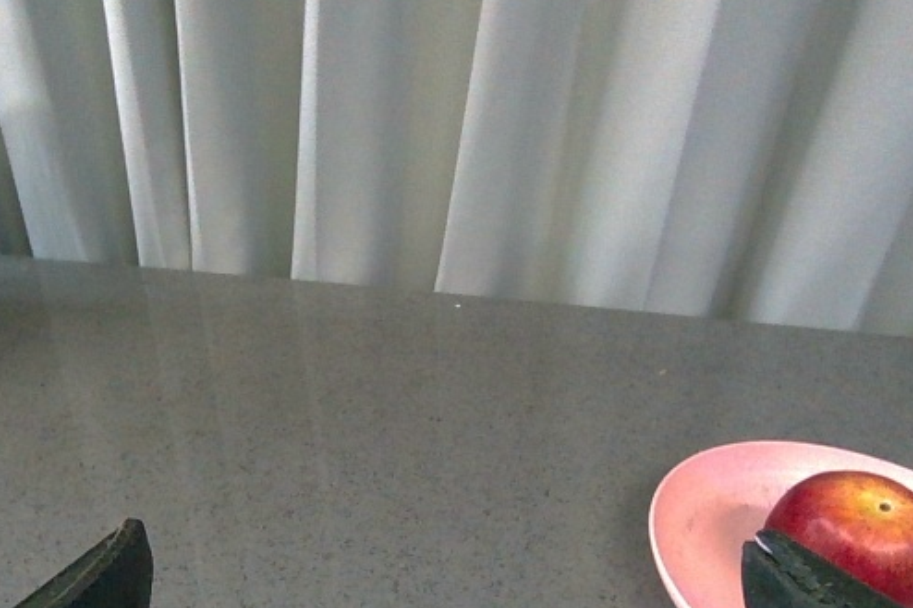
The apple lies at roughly thirty-six centimetres from the camera.
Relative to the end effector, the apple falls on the right.
